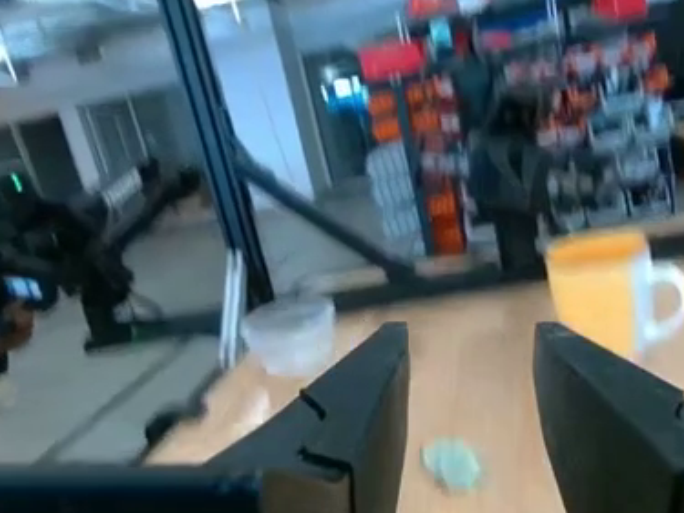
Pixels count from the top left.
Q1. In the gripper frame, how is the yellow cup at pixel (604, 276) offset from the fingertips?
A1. 14.1 cm right, 13.2 cm down, 33.4 cm forward

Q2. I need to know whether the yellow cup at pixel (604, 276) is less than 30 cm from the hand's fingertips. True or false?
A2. false

